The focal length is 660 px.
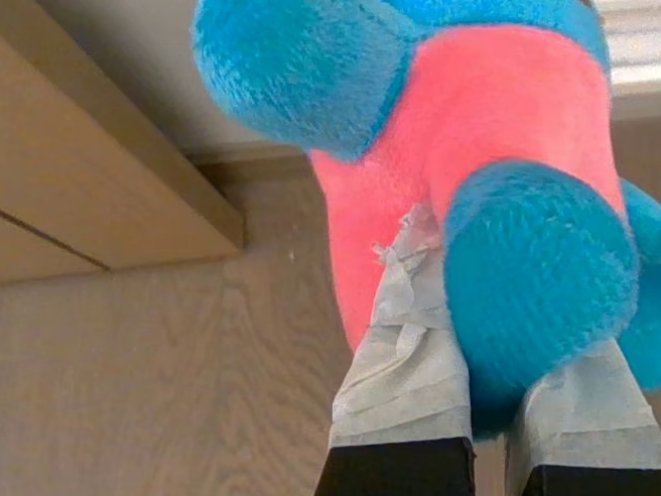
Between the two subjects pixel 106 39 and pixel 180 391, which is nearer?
pixel 106 39

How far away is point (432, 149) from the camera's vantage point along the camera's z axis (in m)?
0.132

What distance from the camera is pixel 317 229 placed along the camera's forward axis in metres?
0.736

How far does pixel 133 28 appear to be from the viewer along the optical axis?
0.535 metres

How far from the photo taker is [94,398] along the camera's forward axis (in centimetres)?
73.2

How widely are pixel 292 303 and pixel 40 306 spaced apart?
0.286m

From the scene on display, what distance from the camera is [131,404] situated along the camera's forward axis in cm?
72.1

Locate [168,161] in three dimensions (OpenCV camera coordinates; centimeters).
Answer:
(-13.1, -7.1, 56.4)

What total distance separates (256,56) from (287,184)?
638mm

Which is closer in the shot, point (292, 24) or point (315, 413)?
point (292, 24)

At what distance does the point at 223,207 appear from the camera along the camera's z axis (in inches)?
26.93

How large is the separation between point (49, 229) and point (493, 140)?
0.579 metres

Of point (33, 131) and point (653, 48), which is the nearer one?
point (33, 131)

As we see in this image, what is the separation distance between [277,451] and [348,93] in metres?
0.596

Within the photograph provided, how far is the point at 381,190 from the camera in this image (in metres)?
0.146

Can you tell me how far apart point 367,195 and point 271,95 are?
3.3cm

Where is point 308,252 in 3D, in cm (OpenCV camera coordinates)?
(-2.1, 0.5, 73.3)

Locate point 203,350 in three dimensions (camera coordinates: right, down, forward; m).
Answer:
(-0.133, 0.109, 0.722)

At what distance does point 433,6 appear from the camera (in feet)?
0.452

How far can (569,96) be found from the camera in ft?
0.427

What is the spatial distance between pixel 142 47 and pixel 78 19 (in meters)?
0.054

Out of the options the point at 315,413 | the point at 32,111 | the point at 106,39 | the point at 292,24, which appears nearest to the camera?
the point at 292,24

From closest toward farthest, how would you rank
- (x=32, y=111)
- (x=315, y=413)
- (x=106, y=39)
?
(x=32, y=111)
(x=106, y=39)
(x=315, y=413)
